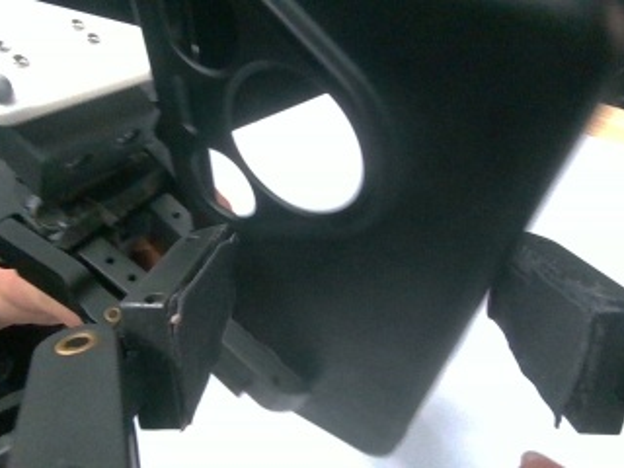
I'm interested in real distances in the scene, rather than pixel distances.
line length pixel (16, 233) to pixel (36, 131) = 41 mm
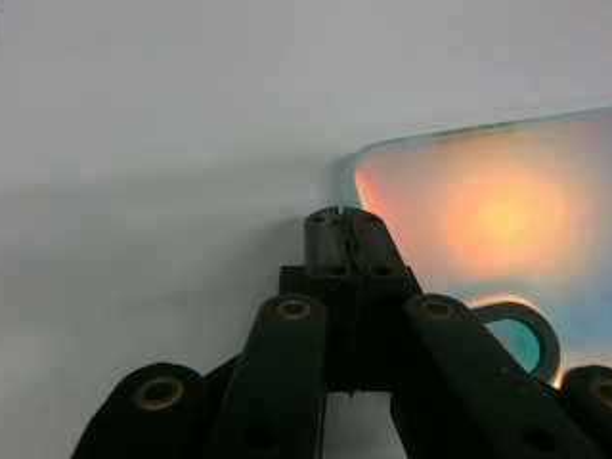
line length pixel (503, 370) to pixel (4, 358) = 107 mm
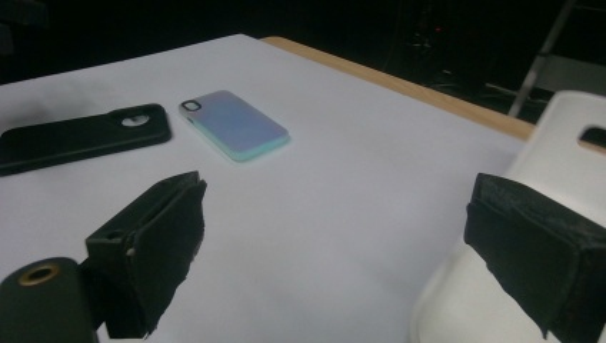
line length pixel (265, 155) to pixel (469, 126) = 259 mm
